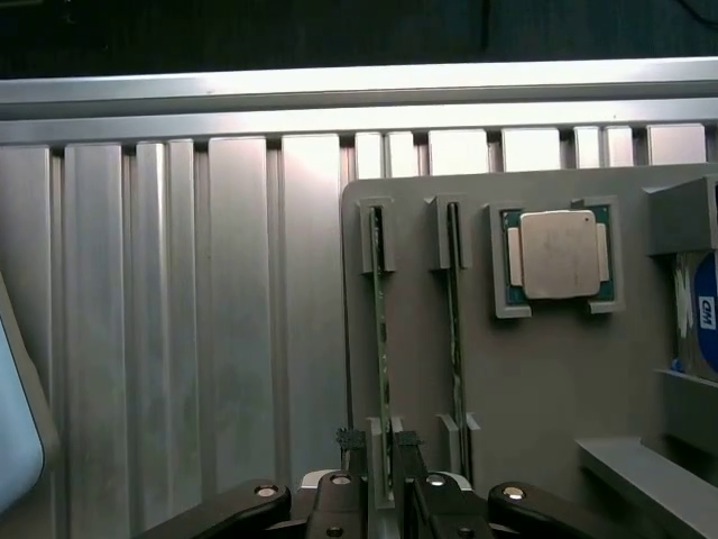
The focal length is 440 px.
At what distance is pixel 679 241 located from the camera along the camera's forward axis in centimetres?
21.1

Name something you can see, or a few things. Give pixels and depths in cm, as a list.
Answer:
- gray parts holder (540, 382): 22.7 cm
- ram (384, 327): 22.0 cm
- processor chip (559, 253): 21.5 cm

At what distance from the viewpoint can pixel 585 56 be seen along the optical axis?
109.9 centimetres

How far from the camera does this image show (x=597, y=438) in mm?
227

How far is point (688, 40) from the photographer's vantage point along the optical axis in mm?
1114

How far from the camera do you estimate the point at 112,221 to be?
23.8 cm

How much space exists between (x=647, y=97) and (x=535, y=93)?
0.064 metres

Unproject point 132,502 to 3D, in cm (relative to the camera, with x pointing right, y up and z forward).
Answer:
(-12.0, -12.2, 23.4)

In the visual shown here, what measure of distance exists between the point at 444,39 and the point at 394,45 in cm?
12.7

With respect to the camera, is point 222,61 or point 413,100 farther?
point 222,61

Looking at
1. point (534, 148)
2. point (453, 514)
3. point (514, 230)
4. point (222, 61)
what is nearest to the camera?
point (453, 514)

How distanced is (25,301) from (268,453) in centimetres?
15.5

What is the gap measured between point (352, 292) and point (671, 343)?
0.554 feet

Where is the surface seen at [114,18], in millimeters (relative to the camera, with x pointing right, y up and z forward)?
(-605, 638, 1087)

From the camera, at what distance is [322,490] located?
0.103 metres

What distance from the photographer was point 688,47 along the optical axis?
43.78 inches

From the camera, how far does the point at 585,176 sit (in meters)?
0.232

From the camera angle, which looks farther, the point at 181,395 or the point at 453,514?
the point at 181,395
